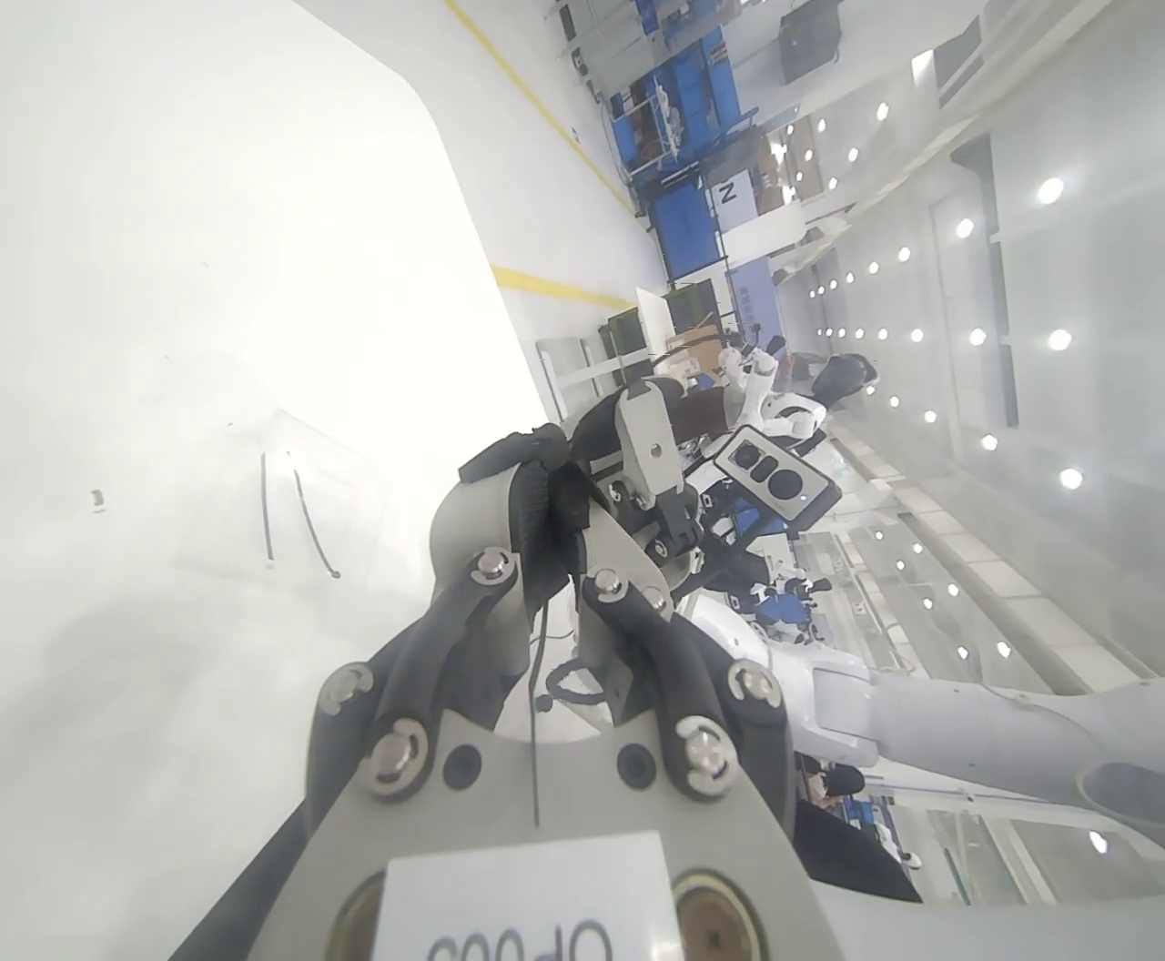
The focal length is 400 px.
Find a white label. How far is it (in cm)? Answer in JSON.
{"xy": [596, 899], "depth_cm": 4.7}
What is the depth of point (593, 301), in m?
3.279
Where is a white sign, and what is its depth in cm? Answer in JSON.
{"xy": [734, 201], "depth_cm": 540.3}
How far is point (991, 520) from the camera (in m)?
4.743
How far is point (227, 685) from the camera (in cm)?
23.9
